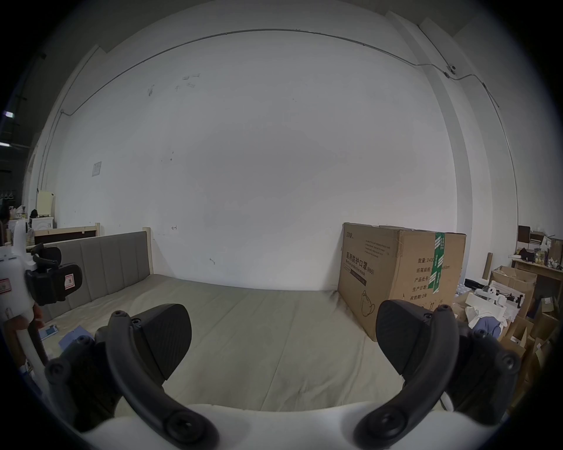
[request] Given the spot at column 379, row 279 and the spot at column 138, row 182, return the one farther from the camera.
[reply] the spot at column 138, row 182
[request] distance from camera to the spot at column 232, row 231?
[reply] 112.5 centimetres
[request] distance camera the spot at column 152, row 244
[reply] 111.8 centimetres
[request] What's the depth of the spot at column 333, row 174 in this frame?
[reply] 110.5 centimetres
